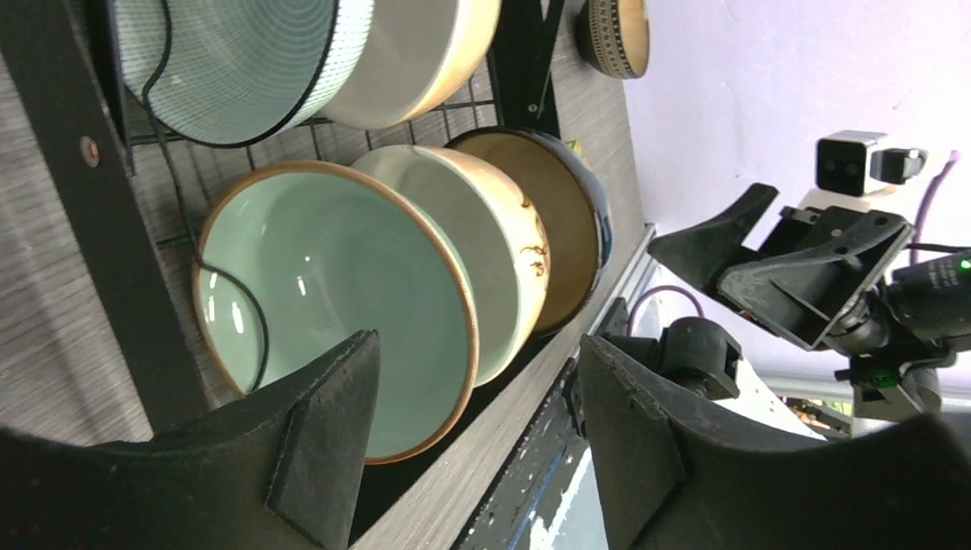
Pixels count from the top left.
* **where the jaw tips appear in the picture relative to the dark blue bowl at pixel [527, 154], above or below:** below
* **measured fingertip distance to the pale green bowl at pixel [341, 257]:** 0.084 meters
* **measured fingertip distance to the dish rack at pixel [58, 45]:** 0.134 meters
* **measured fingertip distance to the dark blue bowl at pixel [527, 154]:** 0.136 meters
